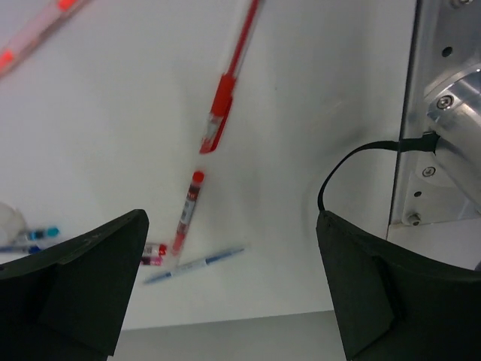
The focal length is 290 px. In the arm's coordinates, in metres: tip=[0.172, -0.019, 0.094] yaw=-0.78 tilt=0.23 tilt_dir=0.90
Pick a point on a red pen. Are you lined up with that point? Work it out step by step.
Red pen: at (223, 98)
Spot straight below the gripper: (238, 129)
Gap right in the picture ≈ -0.010 m
Gap up in the picture ≈ 0.027 m
Picture right, in the arm's axes = (cos(yaw), sin(yaw)) = (cos(-0.78), sin(-0.78)) = (0.711, -0.703)
Picture up, in the arm's axes = (-sin(yaw), cos(yaw)) = (0.703, 0.711)
Move = gap right × picture right + gap up × picture up = -0.010 × (0.711, -0.703) + 0.027 × (0.703, 0.711) = (0.012, 0.026) m
Goal = tip + move = (0.172, -0.019) + (0.012, 0.026) = (0.184, 0.007) m
Length of the move = √(0.012² + 0.026²) = 0.029 m
Lined up (within 0.02 m)? 0.029 ≥ 0.02, so no
